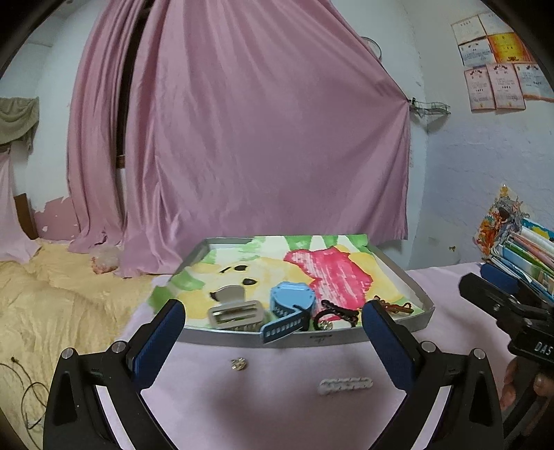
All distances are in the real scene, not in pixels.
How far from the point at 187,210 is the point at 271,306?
80.3cm

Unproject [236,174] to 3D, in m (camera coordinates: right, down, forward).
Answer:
(-0.178, -0.312, 0.955)

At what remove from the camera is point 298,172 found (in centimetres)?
99.9

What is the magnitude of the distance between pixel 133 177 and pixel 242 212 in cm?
59.7

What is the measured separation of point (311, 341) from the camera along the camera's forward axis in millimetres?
203

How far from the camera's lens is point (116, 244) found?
1.031 m

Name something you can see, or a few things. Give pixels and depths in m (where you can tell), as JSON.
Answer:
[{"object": "black hair tie", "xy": [334, 313]}, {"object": "silver clasp", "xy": [235, 313], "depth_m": 0.228}, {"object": "small stud", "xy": [239, 363], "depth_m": 0.185}, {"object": "red-and-gold bracelet", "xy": [393, 306]}, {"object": "blue watch", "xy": [291, 300]}, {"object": "tray", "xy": [311, 336], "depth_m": 0.197}]

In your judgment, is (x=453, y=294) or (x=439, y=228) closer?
(x=453, y=294)

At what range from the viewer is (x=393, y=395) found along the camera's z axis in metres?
0.141

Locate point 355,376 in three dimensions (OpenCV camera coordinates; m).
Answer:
(0.081, 0.136, 0.171)

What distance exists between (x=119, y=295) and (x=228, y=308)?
721 mm

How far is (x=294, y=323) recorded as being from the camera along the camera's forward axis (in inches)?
7.43

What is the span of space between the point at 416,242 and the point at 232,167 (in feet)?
4.316

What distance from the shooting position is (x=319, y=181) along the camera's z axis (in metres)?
1.021

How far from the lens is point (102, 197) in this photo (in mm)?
1043

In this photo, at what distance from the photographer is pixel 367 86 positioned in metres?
0.852

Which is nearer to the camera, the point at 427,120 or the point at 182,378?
the point at 182,378
